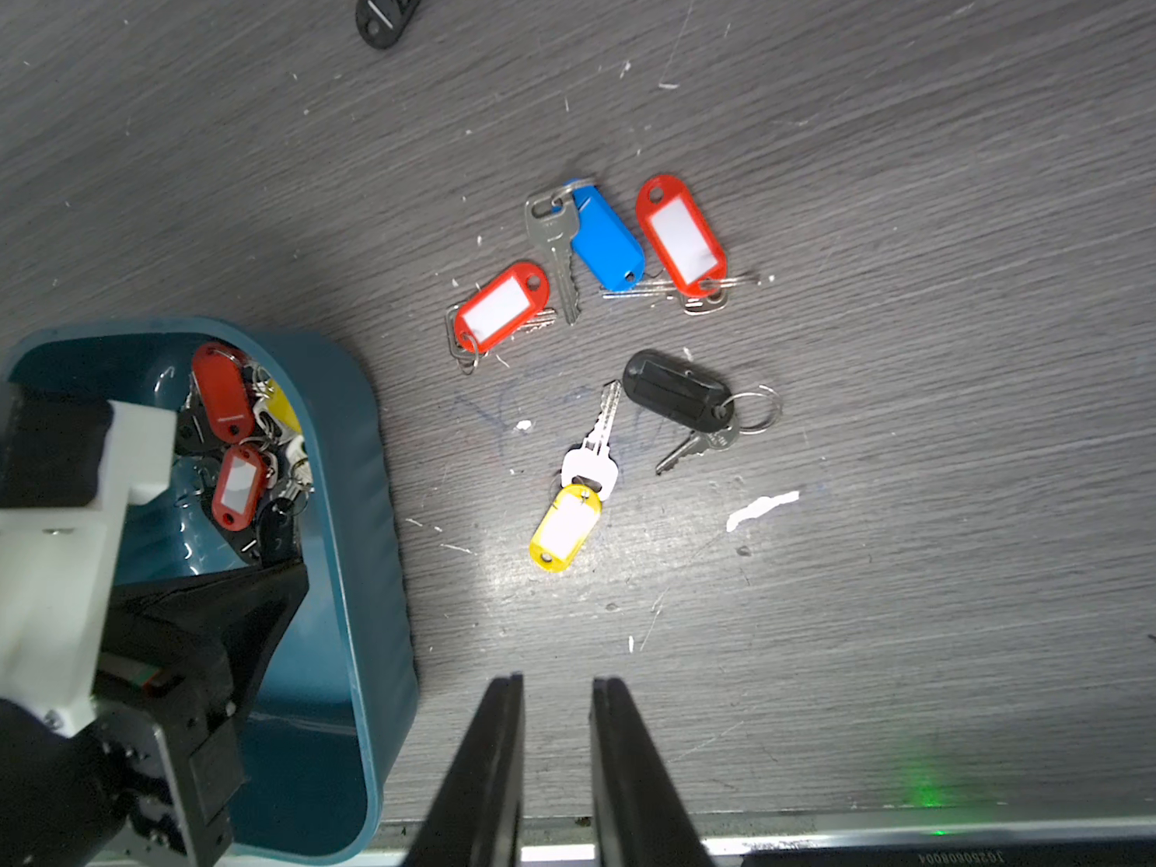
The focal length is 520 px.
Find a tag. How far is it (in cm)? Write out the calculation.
Location: (679, 233)
Opposite edges: (655, 250), (706, 221)
Size in pixels = sqrt((706 - 655)^2 + (250 - 221)^2) = 59 px
Physical size: about 2.2 cm
Distance from the camera = focal length * physical size / size in pixels = 520 * 2.2 / 59 = 19.4 cm
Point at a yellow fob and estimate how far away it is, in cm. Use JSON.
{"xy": [565, 528], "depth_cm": 25.1}
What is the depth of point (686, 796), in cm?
27.5
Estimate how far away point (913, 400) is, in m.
0.208
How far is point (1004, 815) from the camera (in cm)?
23.6
